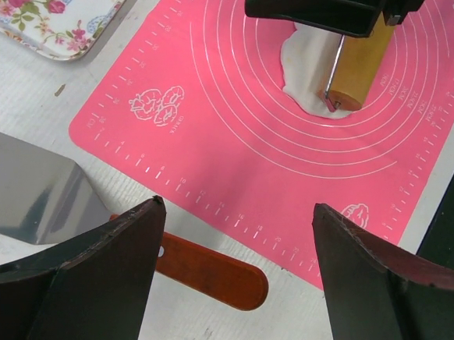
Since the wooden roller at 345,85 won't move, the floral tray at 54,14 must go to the right in the image to meet it.
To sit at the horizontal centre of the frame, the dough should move left.
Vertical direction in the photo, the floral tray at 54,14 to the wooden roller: down.
